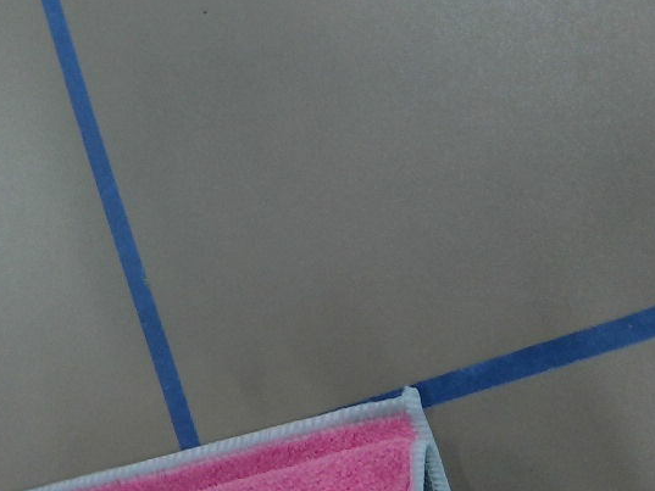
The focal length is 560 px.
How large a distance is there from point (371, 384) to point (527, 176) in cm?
10.1

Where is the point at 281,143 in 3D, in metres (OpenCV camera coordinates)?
(-0.020, -0.044, 0.243)

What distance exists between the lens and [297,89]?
243 millimetres

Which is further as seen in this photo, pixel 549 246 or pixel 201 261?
pixel 201 261

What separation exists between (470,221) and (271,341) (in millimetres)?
96

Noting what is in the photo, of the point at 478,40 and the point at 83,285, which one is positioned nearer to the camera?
the point at 478,40

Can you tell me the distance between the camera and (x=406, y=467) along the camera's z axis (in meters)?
0.215

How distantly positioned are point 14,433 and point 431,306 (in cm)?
21.5

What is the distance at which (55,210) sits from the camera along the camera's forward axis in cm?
27.5

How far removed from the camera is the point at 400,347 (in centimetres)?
22.4

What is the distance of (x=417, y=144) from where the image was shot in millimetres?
227

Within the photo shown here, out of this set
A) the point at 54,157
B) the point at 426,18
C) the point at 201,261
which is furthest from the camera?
the point at 54,157

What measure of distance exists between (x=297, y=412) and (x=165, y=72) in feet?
0.544

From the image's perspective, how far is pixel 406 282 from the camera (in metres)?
0.225

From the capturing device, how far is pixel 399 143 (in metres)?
0.229

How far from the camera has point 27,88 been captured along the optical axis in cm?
28.4

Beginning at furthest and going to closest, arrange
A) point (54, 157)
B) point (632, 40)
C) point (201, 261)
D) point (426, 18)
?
point (54, 157) > point (201, 261) > point (426, 18) > point (632, 40)

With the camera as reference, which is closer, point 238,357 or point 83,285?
point 238,357

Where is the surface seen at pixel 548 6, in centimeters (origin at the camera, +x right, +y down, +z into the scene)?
(8.4, -9.1, 21.6)

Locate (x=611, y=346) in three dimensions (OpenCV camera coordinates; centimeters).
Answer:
(10.2, 3.6, 20.3)

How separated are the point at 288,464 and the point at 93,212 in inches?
5.85

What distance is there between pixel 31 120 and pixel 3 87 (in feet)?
0.088

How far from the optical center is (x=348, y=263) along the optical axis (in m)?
0.232
